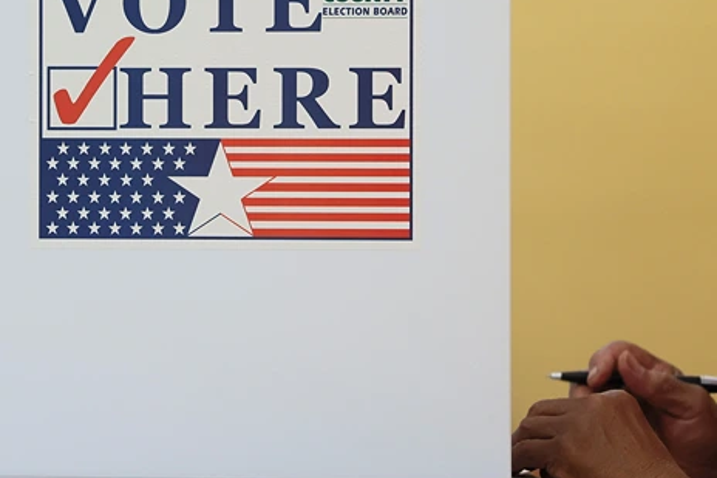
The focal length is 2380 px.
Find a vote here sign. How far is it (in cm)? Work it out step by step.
Pixel: (224, 92)
Edges: (39, 95), (410, 92)
Size in pixels = √((410 - 39)² + (95 - 92)²) = 371 px
True size ≈ 22.1 cm
Depth = focal length × true size / size in pixels = 2380 × 22.1 / 371 = 141.8 cm
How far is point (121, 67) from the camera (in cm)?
142.4
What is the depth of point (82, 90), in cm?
142.3
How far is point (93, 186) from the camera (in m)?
1.42
